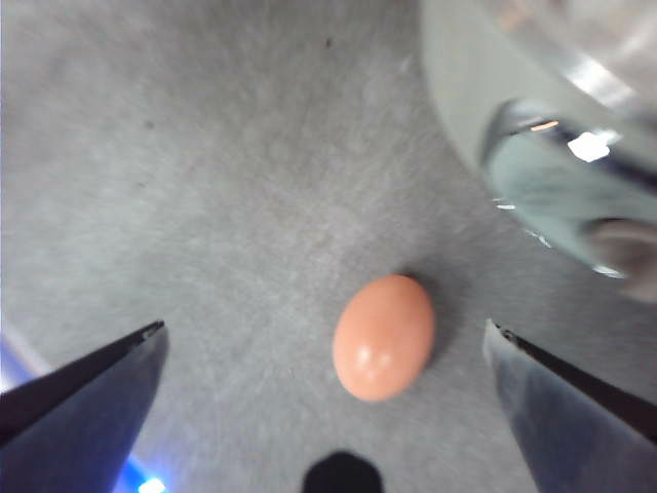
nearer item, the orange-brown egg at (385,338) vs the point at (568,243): The point at (568,243)
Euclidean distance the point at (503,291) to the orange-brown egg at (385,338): 0.07m
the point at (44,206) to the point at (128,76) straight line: 0.10m
